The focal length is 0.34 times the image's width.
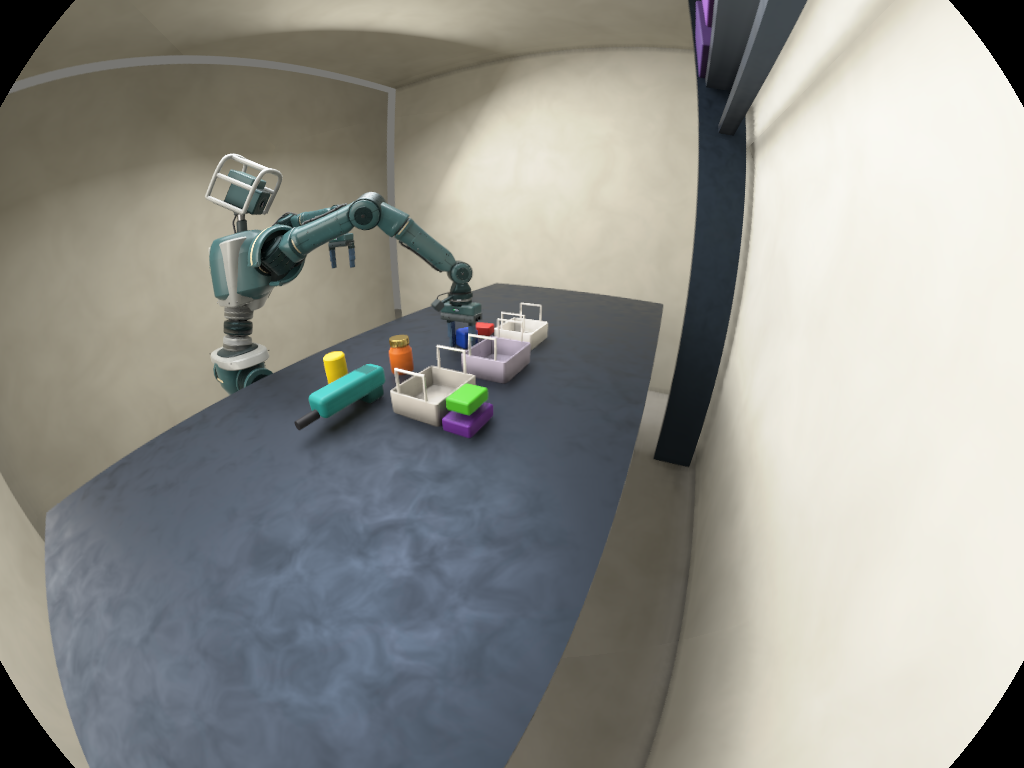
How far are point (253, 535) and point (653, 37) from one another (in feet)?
9.813

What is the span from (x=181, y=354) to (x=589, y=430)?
256.1 cm

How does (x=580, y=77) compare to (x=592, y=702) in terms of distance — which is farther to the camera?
(x=580, y=77)

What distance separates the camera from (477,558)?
38.2cm

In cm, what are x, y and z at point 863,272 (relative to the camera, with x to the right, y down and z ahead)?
(59.3, -18.8, 35.6)

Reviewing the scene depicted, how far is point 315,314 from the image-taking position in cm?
264.5

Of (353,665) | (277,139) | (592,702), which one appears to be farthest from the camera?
(277,139)

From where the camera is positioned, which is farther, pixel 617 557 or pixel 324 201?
pixel 324 201

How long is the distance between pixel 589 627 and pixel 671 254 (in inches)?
88.71

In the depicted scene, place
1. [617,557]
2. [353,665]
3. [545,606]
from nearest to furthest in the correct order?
[353,665] → [545,606] → [617,557]

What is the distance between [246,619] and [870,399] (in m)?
0.877

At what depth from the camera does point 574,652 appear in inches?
36.10

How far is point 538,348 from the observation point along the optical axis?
101.2cm

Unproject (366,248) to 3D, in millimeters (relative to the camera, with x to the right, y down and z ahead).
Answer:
(-1390, -1295, 2985)

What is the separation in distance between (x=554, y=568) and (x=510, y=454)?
0.752 feet

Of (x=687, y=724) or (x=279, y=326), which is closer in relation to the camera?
(x=687, y=724)

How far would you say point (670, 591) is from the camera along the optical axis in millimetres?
1101

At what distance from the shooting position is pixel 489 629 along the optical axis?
0.297 m

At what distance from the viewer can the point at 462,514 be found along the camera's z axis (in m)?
0.447

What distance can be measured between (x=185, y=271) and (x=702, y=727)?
3.145m

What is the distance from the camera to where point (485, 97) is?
2.156m

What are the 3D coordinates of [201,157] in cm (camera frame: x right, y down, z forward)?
(-205.3, -149.7, 130.7)

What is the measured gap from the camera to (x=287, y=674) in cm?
21.2
